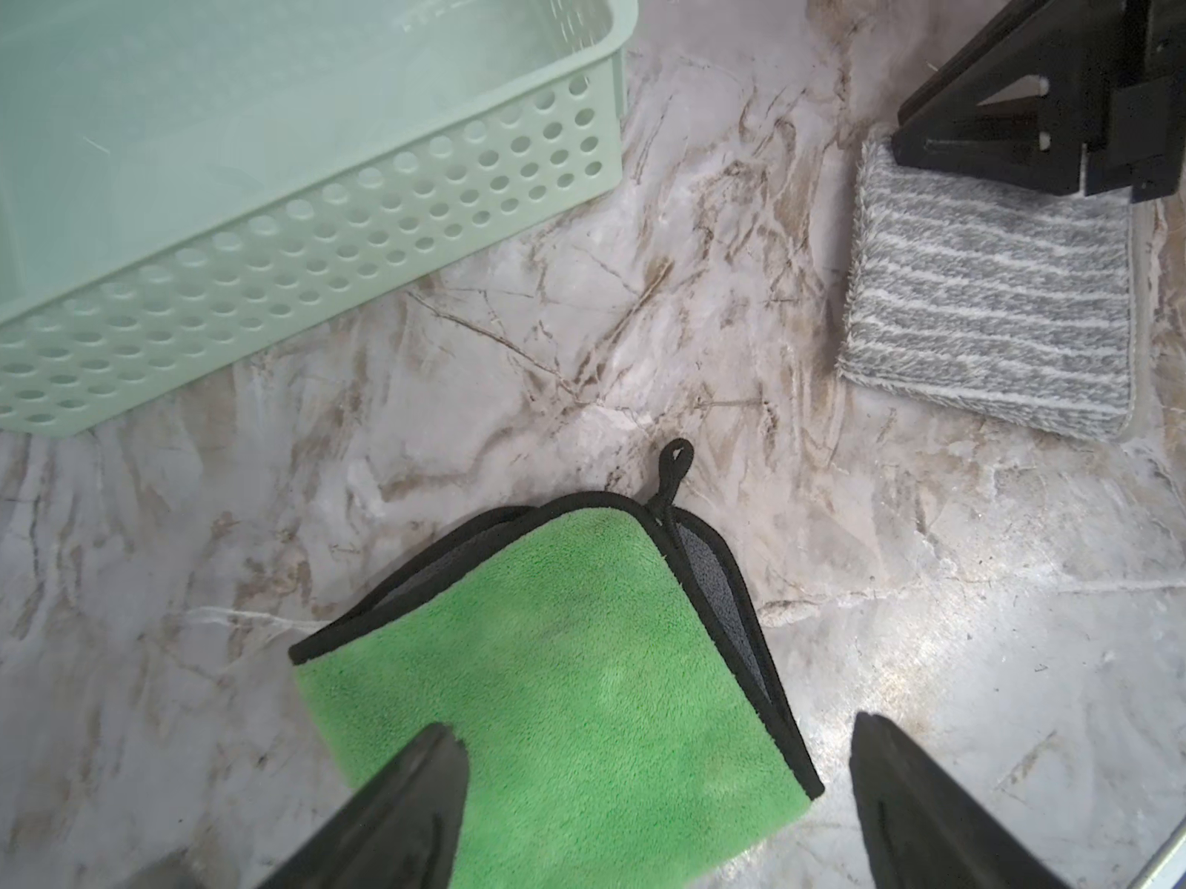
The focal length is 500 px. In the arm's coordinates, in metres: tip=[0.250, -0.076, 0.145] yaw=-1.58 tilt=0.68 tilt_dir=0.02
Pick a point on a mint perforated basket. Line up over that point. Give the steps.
Mint perforated basket: pixel (224, 164)
Where the gripper would land: (665, 650)
Offset right in the image ~ -0.233 m
Offset up in the image ~ 0.230 m
Image right, in the arm's axes = (cos(yaw), sin(yaw)) = (cos(-1.58), sin(-1.58)) = (-0.009, -1.000)
Image up, in the arm's axes = (-sin(yaw), cos(yaw)) = (1.000, -0.009)
Move = offset right * image right + offset up * image up = -0.233 * (-0.009, -1.000) + 0.230 * (1.000, -0.009) = (0.232, 0.231) m
Goal = tip + move = (0.250, -0.076) + (0.232, 0.231) = (0.482, 0.155) m
Distance to move = sqrt(0.232**2 + 0.231**2) = 0.327 m
Lined up to begin with (within 0.02 m)? 0.327 >= 0.02, so no
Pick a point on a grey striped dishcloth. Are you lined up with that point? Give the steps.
Grey striped dishcloth: pixel (990, 307)
Where the gripper would land: (665, 650)
Offset right in the image ~ 0.156 m
Offset up in the image ~ 0.145 m
Image right, in the arm's axes = (cos(yaw), sin(yaw)) = (cos(-1.58), sin(-1.58)) = (-0.009, -1.000)
Image up, in the arm's axes = (-sin(yaw), cos(yaw)) = (1.000, -0.009)
Move = offset right * image right + offset up * image up = 0.156 * (-0.009, -1.000) + 0.145 * (1.000, -0.009) = (0.144, -0.157) m
Goal = tip + move = (0.250, -0.076) + (0.144, -0.157) = (0.394, -0.233) m
Distance to move = sqrt(0.144**2 + (-0.157)**2) = 0.213 m
Lined up (within 0.02 m)? 0.213 >= 0.02, so no
